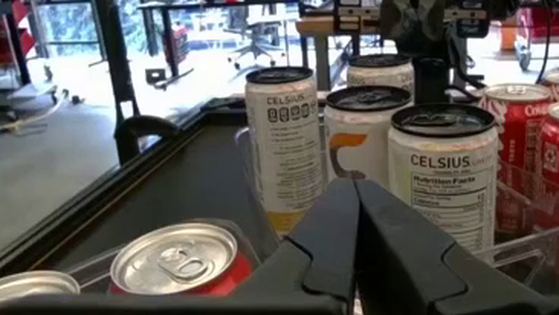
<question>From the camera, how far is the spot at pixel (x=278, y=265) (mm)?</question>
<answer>69</answer>
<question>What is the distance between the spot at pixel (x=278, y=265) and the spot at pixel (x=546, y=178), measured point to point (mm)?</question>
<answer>362</answer>
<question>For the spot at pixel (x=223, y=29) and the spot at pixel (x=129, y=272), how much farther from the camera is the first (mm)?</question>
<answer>3726</answer>
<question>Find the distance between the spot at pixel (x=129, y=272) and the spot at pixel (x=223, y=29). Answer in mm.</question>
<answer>3901</answer>
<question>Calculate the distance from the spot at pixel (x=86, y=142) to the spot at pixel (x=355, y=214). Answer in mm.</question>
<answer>3520</answer>
